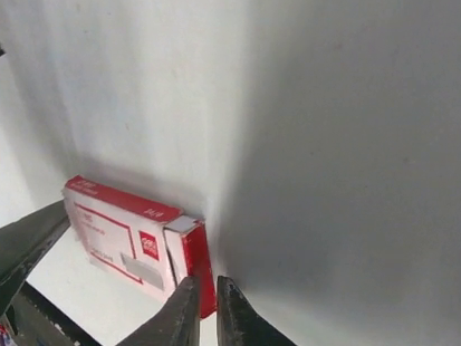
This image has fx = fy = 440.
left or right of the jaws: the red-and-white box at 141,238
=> Left, as far as I can tell.
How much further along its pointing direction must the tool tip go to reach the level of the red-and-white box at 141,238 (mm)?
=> Approximately 16 millimeters.
